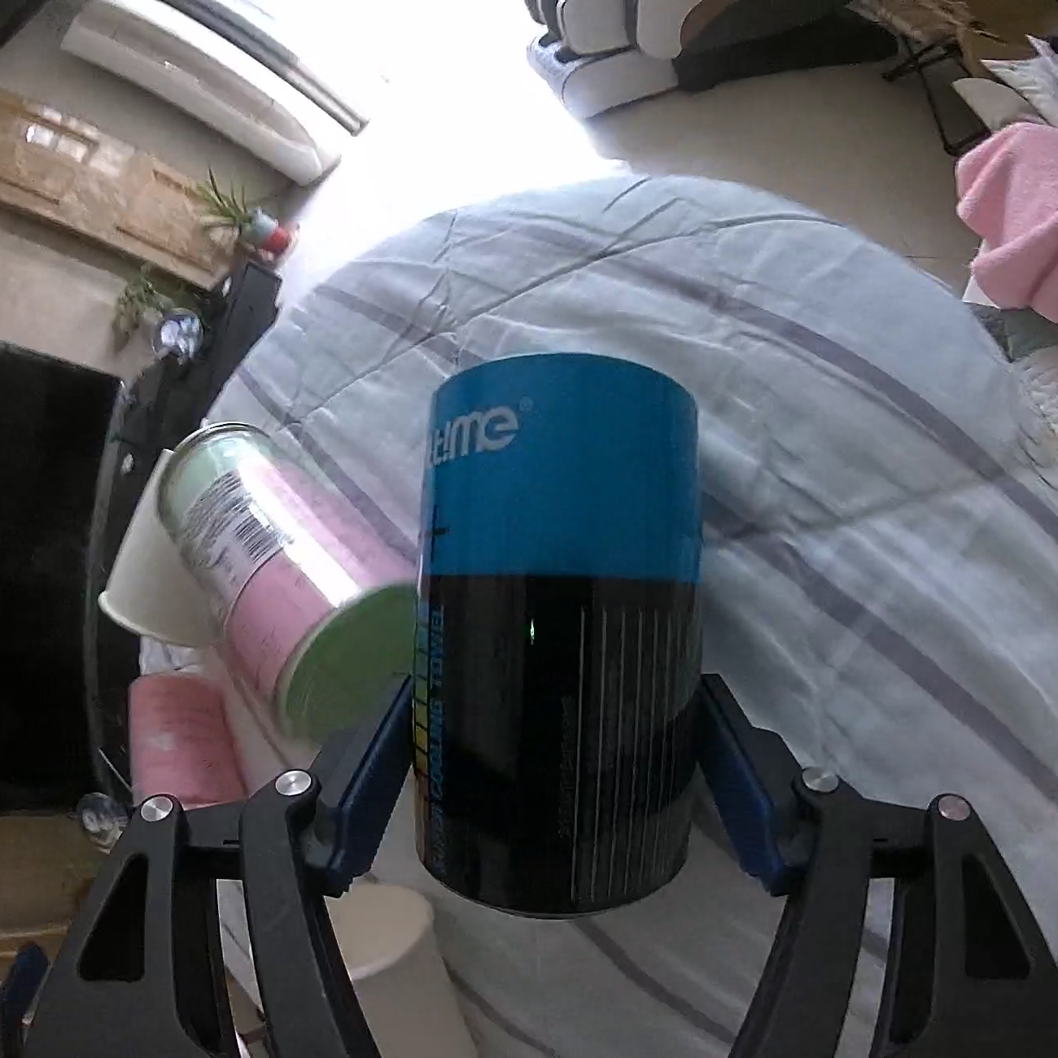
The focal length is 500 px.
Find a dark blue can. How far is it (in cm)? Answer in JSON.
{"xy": [559, 630], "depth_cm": 8.8}
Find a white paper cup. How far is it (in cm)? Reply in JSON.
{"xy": [152, 596], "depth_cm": 18.3}
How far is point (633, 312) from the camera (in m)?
0.146
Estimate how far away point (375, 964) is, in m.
0.112
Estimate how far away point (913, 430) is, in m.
0.107
